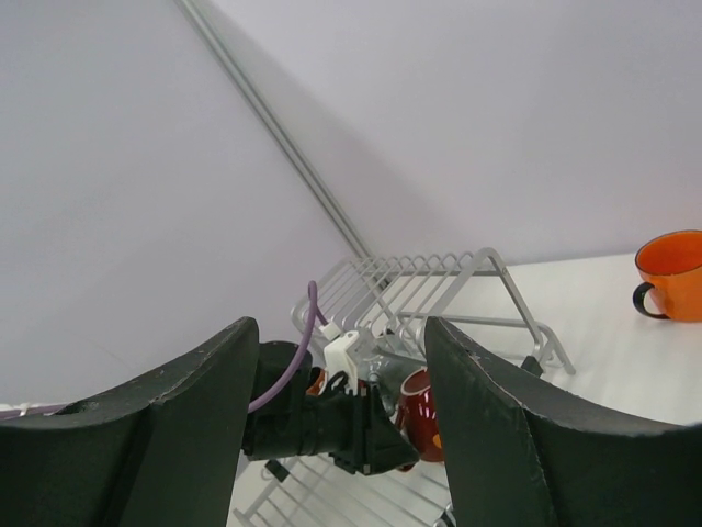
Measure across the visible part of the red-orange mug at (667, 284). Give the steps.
Real span ≈ 10.9 cm
Endpoints: (667, 234), (667, 318)
Span in the image = 318 - 234 = 84 px
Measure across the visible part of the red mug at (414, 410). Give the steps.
Real span ≈ 10.0 cm
Endpoints: (408, 377), (423, 460)
Span in the image = √((423 - 408)² + (460 - 377)²) = 84 px
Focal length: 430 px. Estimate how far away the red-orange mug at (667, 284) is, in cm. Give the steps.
Depth = focal length · real span / span in the image = 430 · 10.9 / 84 = 55.8 cm
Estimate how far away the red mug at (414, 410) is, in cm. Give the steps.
Depth = focal length · real span / span in the image = 430 · 10.0 / 84 = 51.2 cm
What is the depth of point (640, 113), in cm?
56.6
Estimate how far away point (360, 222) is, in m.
1.064
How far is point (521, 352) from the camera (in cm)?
66.1
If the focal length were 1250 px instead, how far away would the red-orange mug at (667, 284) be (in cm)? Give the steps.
Depth = focal length · real span / span in the image = 1250 · 10.9 / 84 = 162.2 cm
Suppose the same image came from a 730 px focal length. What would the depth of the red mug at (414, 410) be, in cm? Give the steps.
Depth = focal length · real span / span in the image = 730 · 10.0 / 84 = 86.9 cm
